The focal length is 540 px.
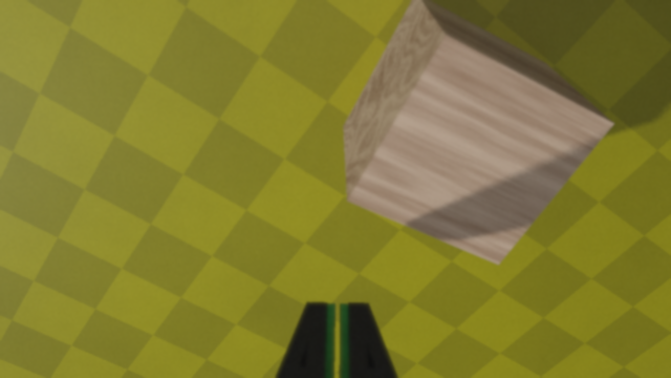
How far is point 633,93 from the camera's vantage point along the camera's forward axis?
140mm

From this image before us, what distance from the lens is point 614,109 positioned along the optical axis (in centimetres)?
14.2

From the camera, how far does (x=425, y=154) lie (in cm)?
10.5

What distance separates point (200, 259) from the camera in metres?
0.166

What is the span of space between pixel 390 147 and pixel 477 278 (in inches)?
3.26

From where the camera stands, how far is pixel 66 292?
0.172m

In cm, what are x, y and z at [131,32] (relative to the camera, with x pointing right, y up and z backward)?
(-5.0, 3.8, -13.0)

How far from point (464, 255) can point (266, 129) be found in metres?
0.072

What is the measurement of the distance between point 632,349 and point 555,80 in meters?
0.121

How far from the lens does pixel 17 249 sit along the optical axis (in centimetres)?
16.3

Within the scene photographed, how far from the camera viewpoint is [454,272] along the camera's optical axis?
169 mm

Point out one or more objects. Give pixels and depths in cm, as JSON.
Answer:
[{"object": "block", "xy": [463, 133], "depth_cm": 10.3}]

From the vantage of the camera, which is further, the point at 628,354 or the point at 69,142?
the point at 628,354

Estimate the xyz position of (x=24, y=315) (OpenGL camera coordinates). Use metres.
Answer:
(-0.103, -0.042, -0.177)

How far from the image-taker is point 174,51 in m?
0.133

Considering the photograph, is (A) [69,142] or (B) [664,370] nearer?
(A) [69,142]

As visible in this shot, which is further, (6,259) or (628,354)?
(628,354)

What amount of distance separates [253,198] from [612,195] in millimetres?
104
